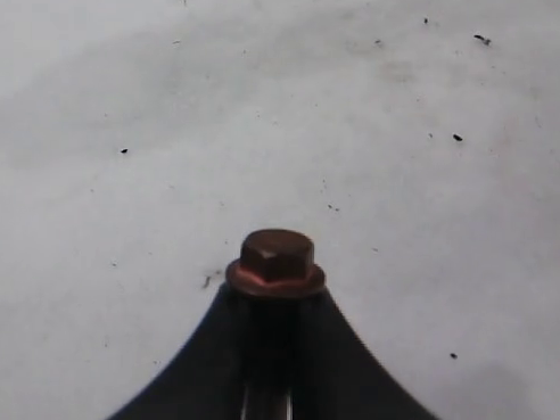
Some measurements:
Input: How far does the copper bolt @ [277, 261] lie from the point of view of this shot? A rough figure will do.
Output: 104 millimetres
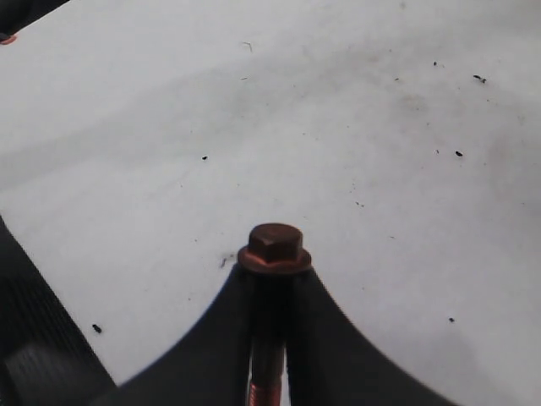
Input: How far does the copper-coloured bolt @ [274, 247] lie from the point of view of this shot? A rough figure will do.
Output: 104 millimetres
